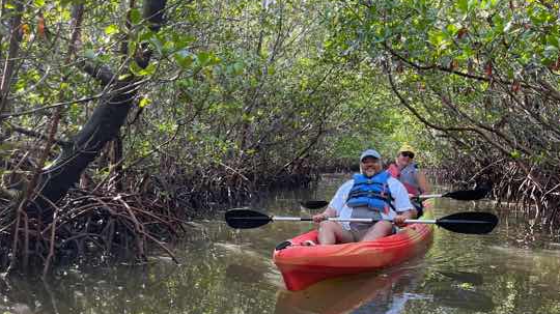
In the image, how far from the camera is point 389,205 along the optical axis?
5.70 meters

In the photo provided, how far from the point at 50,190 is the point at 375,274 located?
3023mm

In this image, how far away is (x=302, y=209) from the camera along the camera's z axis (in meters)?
11.7

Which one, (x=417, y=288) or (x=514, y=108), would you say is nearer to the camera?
(x=417, y=288)

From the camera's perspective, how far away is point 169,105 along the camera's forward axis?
807 centimetres

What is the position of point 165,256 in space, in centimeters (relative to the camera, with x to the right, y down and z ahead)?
(-119, 103, 606)

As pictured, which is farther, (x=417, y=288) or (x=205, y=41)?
(x=205, y=41)

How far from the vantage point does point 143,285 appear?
4.83 m

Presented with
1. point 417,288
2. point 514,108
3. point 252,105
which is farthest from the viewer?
point 252,105

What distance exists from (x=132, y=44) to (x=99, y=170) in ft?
12.0

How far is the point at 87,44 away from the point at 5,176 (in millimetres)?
2044

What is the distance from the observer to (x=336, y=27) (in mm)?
6722

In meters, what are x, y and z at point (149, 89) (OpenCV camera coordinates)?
(-1.29, -0.67, 5.84)

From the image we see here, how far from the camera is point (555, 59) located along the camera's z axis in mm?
4277

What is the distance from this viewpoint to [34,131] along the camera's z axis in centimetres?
495

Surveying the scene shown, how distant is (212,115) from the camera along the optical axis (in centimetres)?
975

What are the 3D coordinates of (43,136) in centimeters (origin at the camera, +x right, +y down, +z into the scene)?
(-188, -16, 469)

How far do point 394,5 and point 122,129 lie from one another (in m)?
3.86

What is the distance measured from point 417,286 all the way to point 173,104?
4.13 m

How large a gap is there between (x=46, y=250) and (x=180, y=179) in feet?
13.5

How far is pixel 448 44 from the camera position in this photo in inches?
175

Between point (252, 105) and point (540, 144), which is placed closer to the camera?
point (540, 144)

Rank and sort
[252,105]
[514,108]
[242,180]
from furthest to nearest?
[242,180], [252,105], [514,108]
